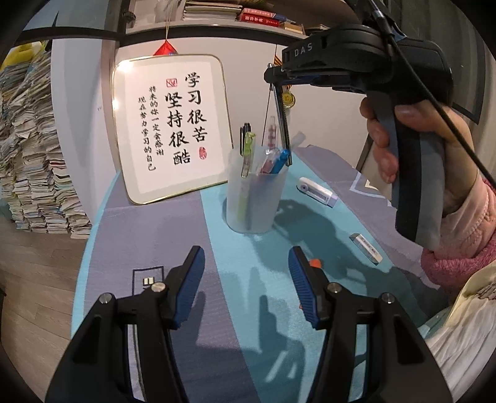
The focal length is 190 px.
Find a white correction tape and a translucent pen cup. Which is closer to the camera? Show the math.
White correction tape: pixel (316, 192), depth ~ 32.2 cm
Translucent pen cup: pixel (254, 198), depth ~ 21.2 cm
Comparison: 21.2 < 32.2
Closer to the camera: translucent pen cup
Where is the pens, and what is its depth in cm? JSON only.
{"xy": [279, 162], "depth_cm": 17.6}
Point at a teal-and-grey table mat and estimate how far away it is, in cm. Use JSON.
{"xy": [174, 236], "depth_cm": 23.1}
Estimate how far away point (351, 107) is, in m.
0.650
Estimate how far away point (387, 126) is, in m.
0.096
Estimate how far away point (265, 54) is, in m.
0.470
